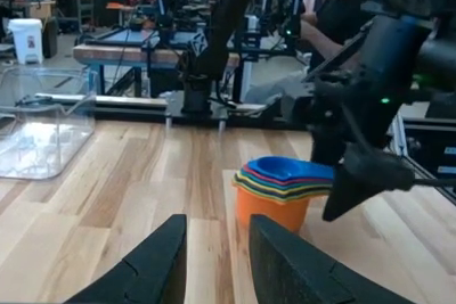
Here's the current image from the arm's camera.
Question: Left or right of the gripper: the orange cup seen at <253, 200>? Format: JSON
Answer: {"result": "right"}

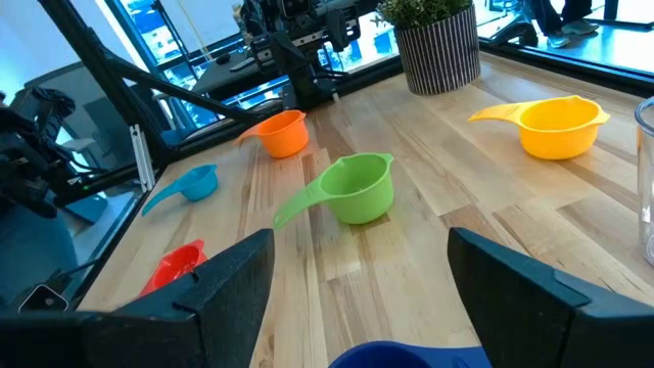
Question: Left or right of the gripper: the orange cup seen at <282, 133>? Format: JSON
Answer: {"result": "left"}

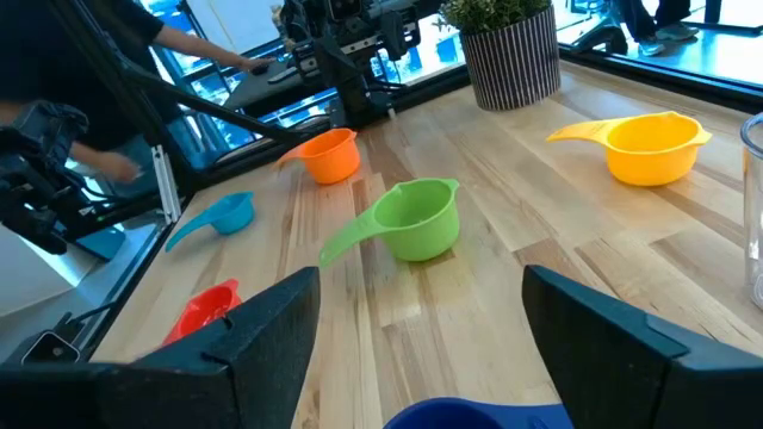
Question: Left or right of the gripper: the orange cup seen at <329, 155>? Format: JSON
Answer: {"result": "left"}

